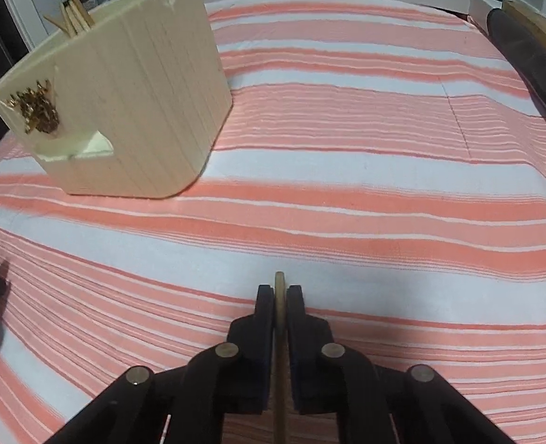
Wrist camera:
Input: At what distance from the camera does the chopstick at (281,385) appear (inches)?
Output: 4.1 in
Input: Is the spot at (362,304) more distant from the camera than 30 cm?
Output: No
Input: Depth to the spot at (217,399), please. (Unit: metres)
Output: 0.057 m
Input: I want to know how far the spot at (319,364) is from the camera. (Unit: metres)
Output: 0.069 m
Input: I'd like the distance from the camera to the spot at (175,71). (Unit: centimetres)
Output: 14.8 cm
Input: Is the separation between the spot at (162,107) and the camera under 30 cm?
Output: Yes
